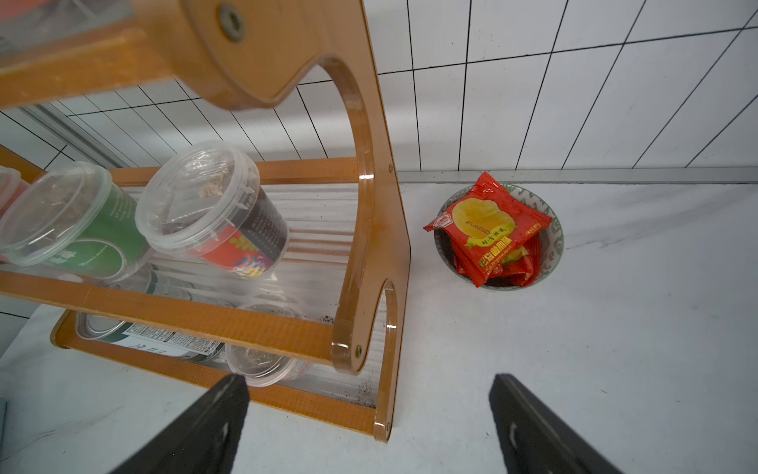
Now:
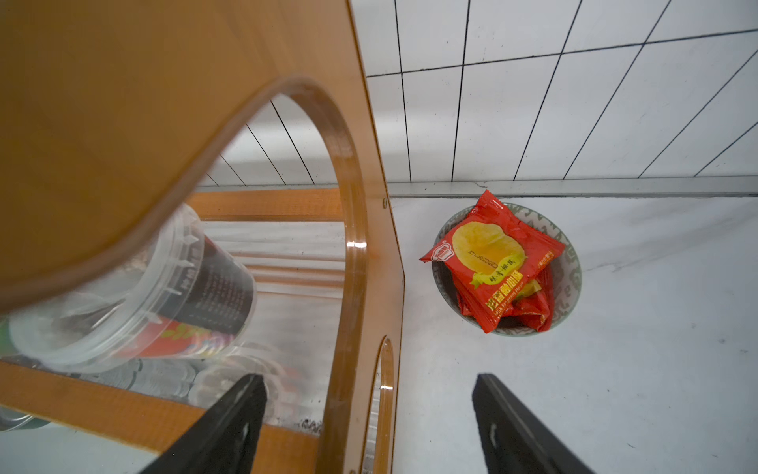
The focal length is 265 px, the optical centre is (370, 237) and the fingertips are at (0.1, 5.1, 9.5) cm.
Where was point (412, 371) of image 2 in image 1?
[414, 327]
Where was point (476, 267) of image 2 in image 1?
[471, 233]
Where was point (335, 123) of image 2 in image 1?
[351, 86]
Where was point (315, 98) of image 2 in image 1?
[339, 68]
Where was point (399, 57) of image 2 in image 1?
[411, 56]
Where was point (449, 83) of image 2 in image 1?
[454, 79]
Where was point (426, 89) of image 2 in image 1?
[434, 84]
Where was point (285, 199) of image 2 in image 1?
[311, 166]
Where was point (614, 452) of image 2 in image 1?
[588, 396]
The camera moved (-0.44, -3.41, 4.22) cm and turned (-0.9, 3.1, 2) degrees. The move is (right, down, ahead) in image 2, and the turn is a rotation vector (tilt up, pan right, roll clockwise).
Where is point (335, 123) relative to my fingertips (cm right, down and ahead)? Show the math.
Match in image 1: (351, 86)
Lens distortion: small, but non-square pixels can throw off triangulation
Depth ≈ 8.7 cm
Right of the camera ≈ -1.1 cm
Down from the camera ≈ -3.5 cm
From the fingertips = (right, down, depth) − fingertips = (-1.1, -3.5, 8.7) − (0.1, 5.1, 9.5) = (-1.2, -8.6, -0.8) cm
Is that point where the fingertips would close? no
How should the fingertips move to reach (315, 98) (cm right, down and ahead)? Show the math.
Match in image 1: (339, 68)
Lens distortion: small, but non-square pixels can throw off triangulation
Depth ≈ 7.6 cm
Right of the camera ≈ -1.6 cm
Down from the camera ≈ -3.7 cm
From the fingertips = (right, down, depth) − fingertips = (-1.6, -3.7, 7.6) − (0.1, 5.1, 9.5) = (-1.7, -8.8, -1.9) cm
Is that point where the fingertips would close? no
